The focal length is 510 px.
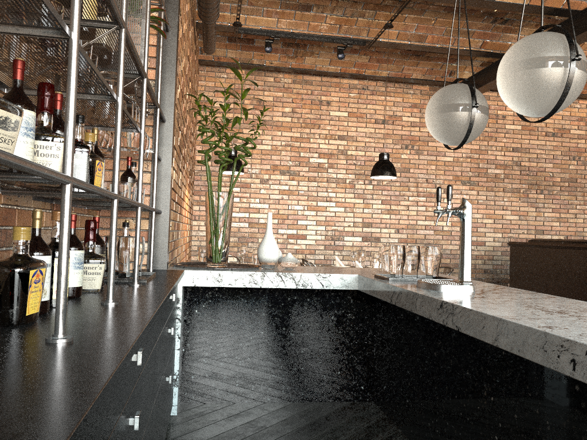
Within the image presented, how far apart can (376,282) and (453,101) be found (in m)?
1.09

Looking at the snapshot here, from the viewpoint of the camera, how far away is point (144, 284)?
7.52ft

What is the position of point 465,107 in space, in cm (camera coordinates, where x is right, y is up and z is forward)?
(90, 58, 265)

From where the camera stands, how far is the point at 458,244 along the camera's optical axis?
7.93 meters

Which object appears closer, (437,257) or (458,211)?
(458,211)

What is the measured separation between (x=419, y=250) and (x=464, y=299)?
3.22ft

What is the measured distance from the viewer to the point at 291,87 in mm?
7552

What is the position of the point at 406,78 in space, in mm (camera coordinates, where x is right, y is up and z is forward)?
(1653, 2082, 7459)

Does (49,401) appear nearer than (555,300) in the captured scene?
Yes

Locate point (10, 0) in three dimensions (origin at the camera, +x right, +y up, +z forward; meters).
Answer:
(-0.55, 0.43, 0.99)

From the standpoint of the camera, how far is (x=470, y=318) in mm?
1893

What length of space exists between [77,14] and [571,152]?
874cm

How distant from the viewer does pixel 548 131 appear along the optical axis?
8.21m

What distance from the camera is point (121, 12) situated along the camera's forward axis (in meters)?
1.69

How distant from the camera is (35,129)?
1265 mm

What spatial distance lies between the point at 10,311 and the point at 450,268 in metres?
4.85

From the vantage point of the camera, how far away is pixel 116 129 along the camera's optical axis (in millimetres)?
1684

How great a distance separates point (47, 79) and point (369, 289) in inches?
84.8

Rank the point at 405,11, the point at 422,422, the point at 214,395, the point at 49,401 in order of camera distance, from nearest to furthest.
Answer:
the point at 49,401 → the point at 422,422 → the point at 214,395 → the point at 405,11

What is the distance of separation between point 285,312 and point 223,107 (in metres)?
1.44

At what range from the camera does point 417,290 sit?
247cm

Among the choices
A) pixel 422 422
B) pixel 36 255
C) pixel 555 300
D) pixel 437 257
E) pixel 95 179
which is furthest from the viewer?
pixel 437 257
